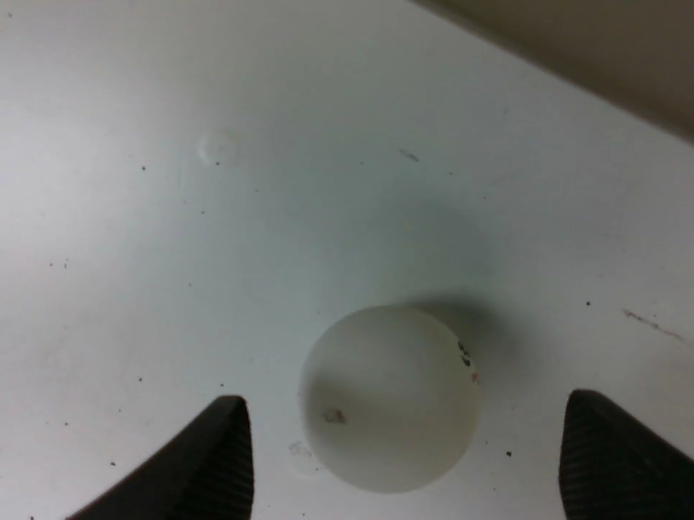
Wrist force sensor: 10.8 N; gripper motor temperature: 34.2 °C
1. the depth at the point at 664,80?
15.4 cm.
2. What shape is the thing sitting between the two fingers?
It is round, like a ball.
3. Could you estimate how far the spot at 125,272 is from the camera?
17.1 cm.
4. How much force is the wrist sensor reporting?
The wrist force sensor reads 10.8 N.
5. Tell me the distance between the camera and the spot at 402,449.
13.2 cm.
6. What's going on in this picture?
Two dark gripper fingers are positioned on either side of a white ball resting on a pale, speckled surface.
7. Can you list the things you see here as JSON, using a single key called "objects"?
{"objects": ["white ball", "pale speckled surface", "two dark gripper fingers", "brownish-grey object at the top right corner"]}
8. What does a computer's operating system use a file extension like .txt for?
It uses the extension to help identify the file's type and choose which program should open it.
